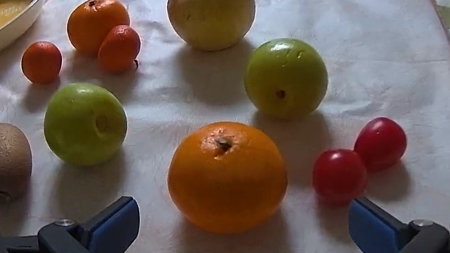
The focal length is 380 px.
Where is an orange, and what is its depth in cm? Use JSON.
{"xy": [226, 177], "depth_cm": 17.1}
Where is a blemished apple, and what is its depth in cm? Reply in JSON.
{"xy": [212, 7], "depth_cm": 27.6}
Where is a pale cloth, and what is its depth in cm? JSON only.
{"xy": [385, 48], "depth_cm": 30.5}
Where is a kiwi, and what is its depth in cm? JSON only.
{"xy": [1, 143], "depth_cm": 20.0}
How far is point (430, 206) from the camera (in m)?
0.194
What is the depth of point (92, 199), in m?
0.212
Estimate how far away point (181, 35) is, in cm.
29.7
